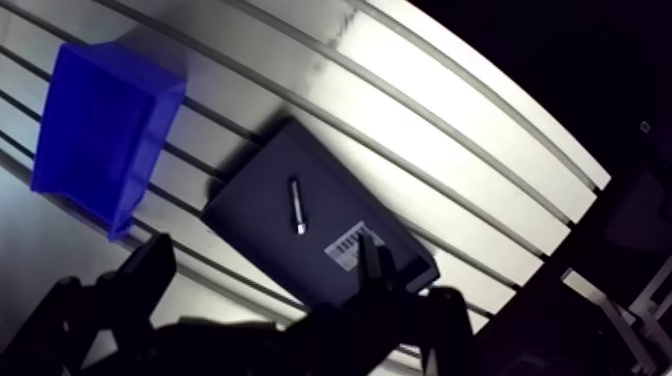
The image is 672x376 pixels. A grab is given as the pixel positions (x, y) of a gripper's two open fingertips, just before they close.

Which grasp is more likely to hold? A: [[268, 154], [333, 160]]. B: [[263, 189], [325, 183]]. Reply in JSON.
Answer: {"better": "B", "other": "misses"}

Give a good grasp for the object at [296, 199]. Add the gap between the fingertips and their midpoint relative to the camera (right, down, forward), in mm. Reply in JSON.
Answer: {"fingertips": [[279, 205], [314, 202]], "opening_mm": 32, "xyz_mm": [-33, 5, 357]}

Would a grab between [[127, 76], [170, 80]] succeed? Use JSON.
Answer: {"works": false, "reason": "too_narrow"}

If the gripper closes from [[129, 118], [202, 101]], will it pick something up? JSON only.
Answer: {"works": true}

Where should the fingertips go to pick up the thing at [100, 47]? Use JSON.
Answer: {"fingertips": [[124, 145], [165, 175]]}

